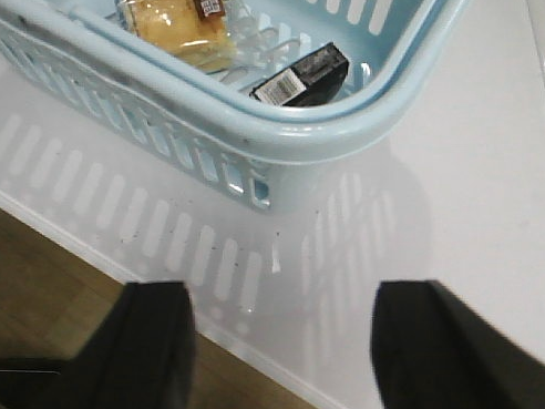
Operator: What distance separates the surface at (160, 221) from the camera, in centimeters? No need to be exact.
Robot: Approximately 39 centimeters.
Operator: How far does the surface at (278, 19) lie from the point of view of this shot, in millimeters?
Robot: That's 446 millimeters.
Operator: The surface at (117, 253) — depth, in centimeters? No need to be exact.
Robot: 38 centimeters from the camera.
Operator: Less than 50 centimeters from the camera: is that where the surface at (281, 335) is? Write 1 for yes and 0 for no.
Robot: 1
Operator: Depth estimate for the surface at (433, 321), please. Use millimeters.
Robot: That's 102 millimeters.
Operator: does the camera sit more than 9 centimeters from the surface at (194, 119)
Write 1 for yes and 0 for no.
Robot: 1
